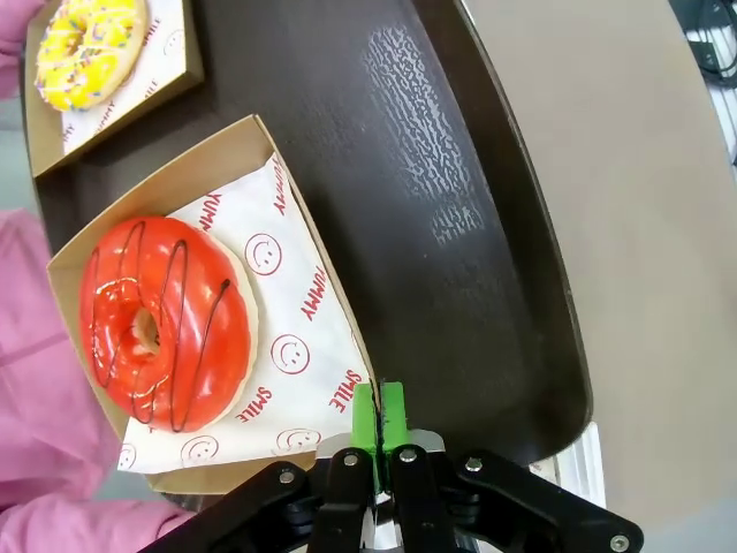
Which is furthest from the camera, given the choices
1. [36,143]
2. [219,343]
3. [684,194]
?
[684,194]

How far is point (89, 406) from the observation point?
384 millimetres

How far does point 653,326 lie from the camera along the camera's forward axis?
376 mm

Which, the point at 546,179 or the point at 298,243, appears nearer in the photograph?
the point at 298,243

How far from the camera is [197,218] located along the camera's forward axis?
0.579 feet

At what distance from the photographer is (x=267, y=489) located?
88mm

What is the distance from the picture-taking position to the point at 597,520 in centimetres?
6.9

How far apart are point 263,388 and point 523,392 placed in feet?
0.449

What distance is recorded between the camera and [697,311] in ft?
1.192

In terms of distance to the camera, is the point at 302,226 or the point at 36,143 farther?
the point at 36,143

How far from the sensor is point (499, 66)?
1.169 feet

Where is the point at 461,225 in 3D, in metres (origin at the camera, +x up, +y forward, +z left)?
(0.028, 0.201, -0.046)

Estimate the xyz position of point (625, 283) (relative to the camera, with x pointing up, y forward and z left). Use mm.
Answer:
(-2, 374, -267)

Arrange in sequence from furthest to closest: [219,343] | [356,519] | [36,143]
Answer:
[36,143]
[219,343]
[356,519]

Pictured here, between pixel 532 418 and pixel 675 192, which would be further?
pixel 675 192

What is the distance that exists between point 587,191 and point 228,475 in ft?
1.265

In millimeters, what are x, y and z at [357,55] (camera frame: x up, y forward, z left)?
(114, 189, 5)

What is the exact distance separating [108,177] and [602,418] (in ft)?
1.695

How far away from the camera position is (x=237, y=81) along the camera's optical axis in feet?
0.651

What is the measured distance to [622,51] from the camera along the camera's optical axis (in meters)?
0.327

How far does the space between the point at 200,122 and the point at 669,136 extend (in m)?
0.433

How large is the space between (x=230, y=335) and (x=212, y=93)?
0.447 ft

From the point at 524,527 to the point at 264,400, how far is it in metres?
0.125
